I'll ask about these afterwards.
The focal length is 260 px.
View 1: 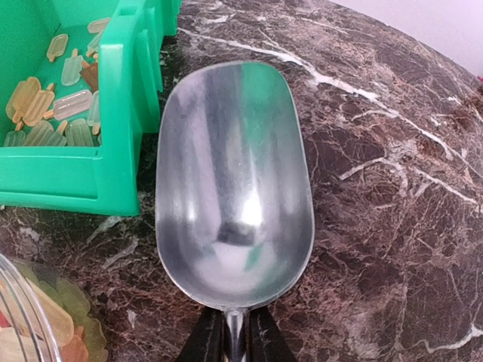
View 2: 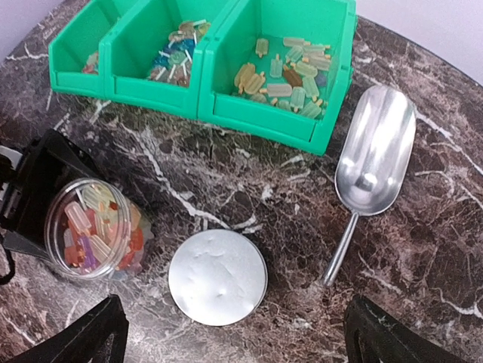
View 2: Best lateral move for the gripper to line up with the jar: left.
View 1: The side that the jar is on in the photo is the left.
